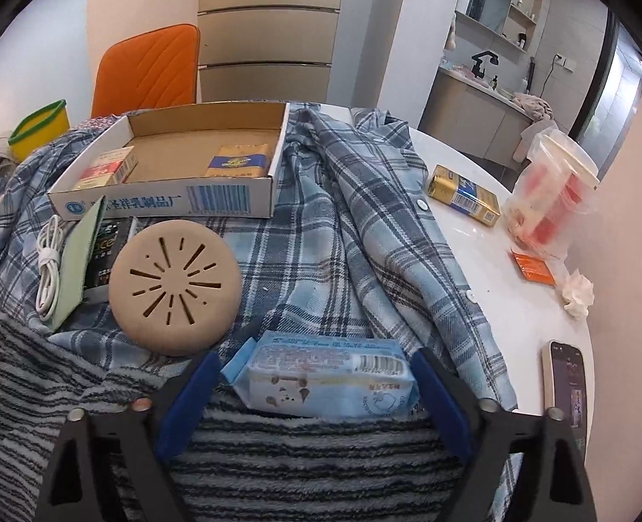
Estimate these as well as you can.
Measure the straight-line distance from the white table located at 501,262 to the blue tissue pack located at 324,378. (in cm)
22.9
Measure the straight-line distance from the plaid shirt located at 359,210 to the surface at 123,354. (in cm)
18.8
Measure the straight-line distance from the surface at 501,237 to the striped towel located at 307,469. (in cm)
29.6
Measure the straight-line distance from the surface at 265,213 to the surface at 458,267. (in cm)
16.6
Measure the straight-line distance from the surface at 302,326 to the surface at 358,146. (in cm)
19.7
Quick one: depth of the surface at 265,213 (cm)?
20.1
